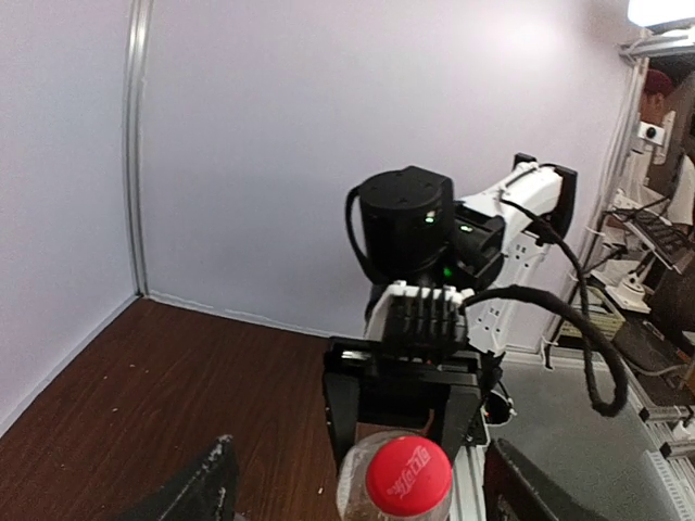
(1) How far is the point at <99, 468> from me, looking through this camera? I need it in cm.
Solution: roughly 38.3 centimeters
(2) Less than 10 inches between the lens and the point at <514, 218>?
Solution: no
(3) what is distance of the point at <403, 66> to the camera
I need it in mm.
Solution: roughly 594 millimeters
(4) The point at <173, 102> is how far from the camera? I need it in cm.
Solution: roughly 65.1 centimeters
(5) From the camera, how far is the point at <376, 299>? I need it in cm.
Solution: roughly 28.0 centimeters
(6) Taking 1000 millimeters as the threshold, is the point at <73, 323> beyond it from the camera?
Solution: no
